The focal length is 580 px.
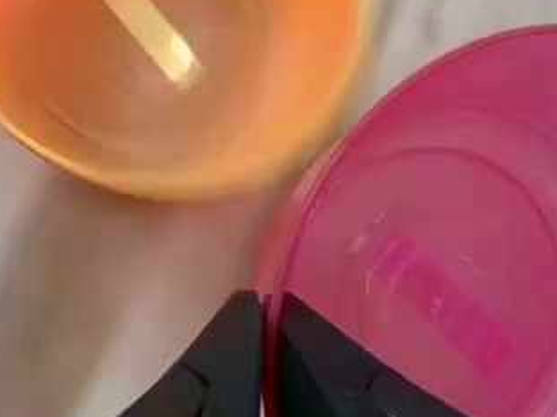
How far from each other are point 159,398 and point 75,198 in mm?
132

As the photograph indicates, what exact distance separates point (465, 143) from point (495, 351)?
2.08 inches

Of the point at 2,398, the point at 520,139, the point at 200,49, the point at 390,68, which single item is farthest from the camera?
the point at 390,68

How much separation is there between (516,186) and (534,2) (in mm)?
149

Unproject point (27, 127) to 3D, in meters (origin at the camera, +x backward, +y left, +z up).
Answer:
(-0.160, 0.072, 0.023)

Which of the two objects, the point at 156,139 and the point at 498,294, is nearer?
the point at 498,294

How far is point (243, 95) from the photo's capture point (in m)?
0.197

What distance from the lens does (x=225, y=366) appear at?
7.3 centimetres

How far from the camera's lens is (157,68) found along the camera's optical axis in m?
0.191

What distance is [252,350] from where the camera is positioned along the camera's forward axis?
0.079m

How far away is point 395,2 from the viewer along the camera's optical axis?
0.770 feet

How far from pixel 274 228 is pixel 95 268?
0.064 m

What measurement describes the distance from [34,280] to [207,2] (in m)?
0.109

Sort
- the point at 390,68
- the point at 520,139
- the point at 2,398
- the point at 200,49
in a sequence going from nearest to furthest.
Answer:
the point at 520,139 → the point at 2,398 → the point at 200,49 → the point at 390,68

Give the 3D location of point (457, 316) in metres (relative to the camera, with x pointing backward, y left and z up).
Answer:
(-0.146, -0.044, -0.027)

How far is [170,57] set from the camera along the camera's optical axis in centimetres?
19.3

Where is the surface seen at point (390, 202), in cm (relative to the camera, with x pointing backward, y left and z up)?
(-13.9, -2.6, 0.1)

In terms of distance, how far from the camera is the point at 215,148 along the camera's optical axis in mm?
193

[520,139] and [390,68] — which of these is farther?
[390,68]

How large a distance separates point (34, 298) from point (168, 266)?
0.145ft

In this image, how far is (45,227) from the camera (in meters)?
0.179

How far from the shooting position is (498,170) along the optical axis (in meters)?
0.147
